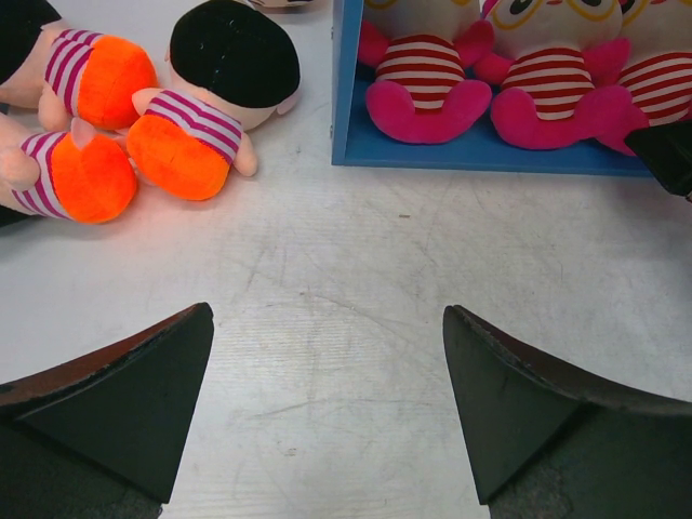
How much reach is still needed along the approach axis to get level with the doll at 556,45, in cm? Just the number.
31.1
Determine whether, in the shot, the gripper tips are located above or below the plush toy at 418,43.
below
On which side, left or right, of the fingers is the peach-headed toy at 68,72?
left
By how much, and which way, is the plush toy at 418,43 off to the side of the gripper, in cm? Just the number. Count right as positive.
+6.6
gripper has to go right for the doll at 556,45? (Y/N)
Y
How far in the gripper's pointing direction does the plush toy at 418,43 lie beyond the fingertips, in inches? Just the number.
12.0
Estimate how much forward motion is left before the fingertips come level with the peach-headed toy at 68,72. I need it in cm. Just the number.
27.0
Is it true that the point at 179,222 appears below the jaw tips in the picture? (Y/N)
N
